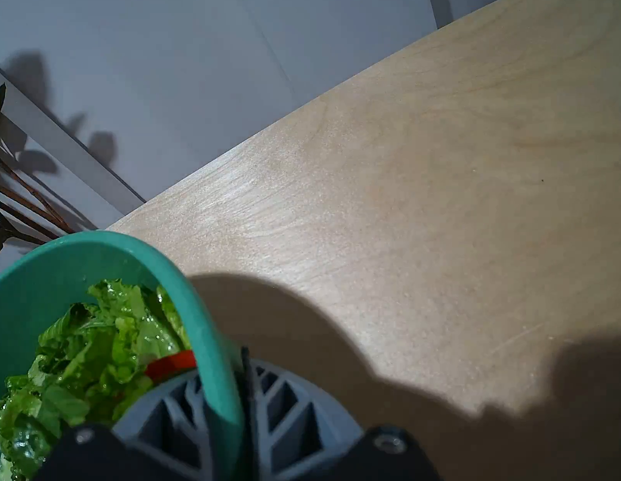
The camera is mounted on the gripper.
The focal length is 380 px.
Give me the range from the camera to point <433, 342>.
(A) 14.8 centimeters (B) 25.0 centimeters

A

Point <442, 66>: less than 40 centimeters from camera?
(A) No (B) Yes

B

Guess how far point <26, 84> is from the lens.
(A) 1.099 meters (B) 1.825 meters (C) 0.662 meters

A

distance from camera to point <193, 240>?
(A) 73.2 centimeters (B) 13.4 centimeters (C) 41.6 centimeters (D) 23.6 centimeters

D

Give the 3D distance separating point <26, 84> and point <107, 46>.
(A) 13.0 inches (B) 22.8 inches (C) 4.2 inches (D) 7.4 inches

A

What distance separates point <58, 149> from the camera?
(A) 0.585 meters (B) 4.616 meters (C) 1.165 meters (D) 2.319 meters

C

